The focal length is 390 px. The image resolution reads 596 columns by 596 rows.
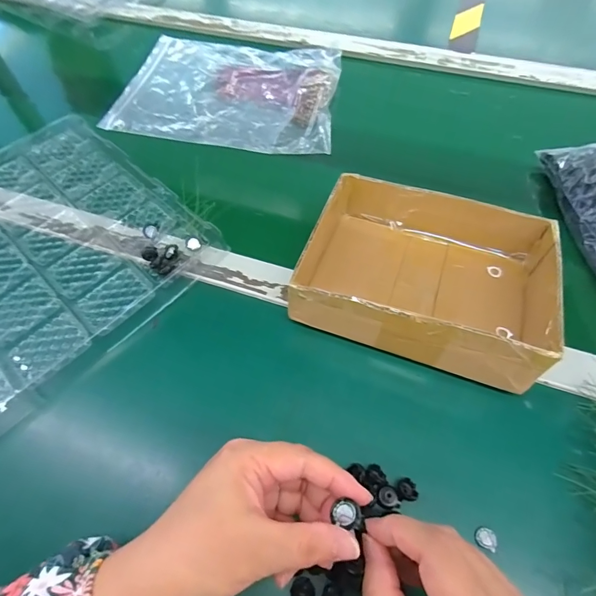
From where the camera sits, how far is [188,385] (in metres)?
0.34

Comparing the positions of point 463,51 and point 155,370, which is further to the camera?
point 463,51

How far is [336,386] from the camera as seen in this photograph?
1.108ft

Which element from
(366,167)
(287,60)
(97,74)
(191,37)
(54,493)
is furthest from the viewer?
(97,74)

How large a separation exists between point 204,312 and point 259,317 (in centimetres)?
5.2

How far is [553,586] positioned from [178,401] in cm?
29.8

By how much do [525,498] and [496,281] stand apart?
0.19 meters

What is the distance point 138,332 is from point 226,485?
208mm

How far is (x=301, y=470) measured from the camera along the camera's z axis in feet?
0.70

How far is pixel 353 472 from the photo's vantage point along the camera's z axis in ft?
0.95

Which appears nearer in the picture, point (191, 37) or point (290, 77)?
point (290, 77)

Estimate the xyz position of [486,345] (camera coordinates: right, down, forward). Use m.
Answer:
(0.137, 0.035, 0.285)

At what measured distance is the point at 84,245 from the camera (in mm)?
420

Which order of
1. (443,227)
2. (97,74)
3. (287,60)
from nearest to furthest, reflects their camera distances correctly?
(443,227) → (287,60) → (97,74)

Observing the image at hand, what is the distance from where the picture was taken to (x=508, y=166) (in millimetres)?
493

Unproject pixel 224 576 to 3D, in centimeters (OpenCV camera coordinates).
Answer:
(-3.4, 13.0, 18.3)

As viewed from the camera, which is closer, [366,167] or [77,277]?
[77,277]

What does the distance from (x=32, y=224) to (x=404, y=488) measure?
18.09 inches

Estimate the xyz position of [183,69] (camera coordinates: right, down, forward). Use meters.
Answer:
(-0.174, -0.349, 0.599)

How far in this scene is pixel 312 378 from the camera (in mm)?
340

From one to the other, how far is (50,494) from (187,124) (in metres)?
0.46

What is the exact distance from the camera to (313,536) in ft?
0.64

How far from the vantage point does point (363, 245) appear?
16.13 inches
